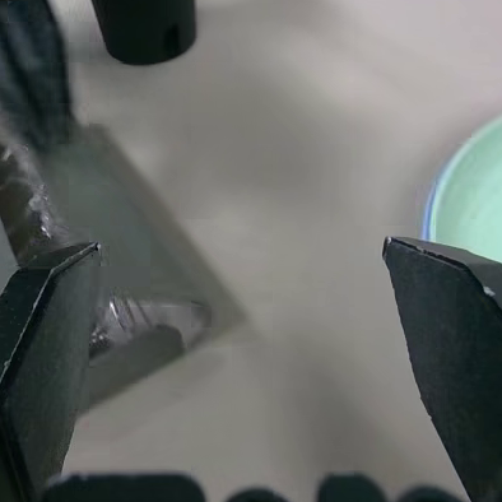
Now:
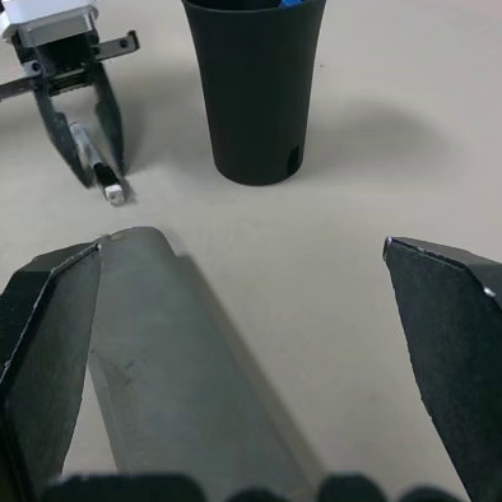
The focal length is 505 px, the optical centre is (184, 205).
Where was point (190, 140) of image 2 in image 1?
[85, 28]
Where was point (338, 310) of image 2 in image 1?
[228, 176]
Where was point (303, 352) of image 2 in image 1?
[192, 216]
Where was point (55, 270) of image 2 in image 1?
on the gripper
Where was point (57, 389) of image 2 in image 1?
on the gripper
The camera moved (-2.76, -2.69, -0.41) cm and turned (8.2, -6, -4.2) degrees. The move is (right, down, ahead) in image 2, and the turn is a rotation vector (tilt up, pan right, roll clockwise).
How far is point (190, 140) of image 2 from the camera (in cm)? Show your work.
Match in image 1: (85, 28)
Lens distortion: small
Without the rotation = (85, 28) rotated by (-8.2, 6, 4.2) degrees = (152, 103)
Disparity in x = 152 - 190 = -38 px
Pixels from centre = 152 - 184 = -32 px
Depth = (focal length · move right - pixels from centre · move ahead) / disparity = (505 · (-2.76) - (-32) · (-0.41)) / (-38) = (-1393.8 - 13.12) / (-38) = -1406.92 / (-38) = 37.0 cm
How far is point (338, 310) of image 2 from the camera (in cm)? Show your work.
Match in image 1: (228, 176)
Lens distortion: small
Without the rotation = (228, 176) rotated by (-8.2, 6, 4.2) degrees = (282, 254)
Disparity in x = 282 - 338 = -56 px
Pixels from centre = 282 - 184 = 98 px
Depth = (focal length · move right - pixels from centre · move ahead) / disparity = (505 · (-2.76) - 98 · (-0.41)) / (-56) = (-1393.8 - (-40.18)) / (-56) = -1353.62 / (-56) = 24.2 cm
